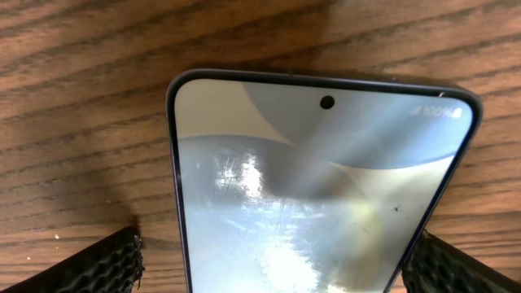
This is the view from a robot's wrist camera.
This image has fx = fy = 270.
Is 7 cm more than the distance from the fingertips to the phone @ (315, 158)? Yes
